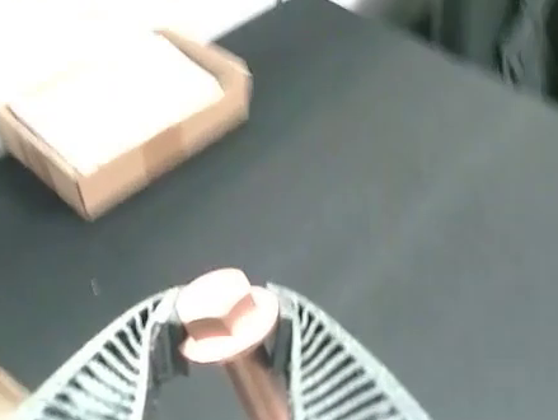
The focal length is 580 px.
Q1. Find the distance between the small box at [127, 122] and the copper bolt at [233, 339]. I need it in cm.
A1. 38.0 cm

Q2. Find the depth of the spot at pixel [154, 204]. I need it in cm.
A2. 46.5 cm

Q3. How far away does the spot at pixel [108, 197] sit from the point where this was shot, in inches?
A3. 17.5 in

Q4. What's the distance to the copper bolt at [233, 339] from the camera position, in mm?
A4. 112 mm

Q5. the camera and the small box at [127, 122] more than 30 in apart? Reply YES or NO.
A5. NO

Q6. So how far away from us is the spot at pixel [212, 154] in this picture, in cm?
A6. 50.9 cm

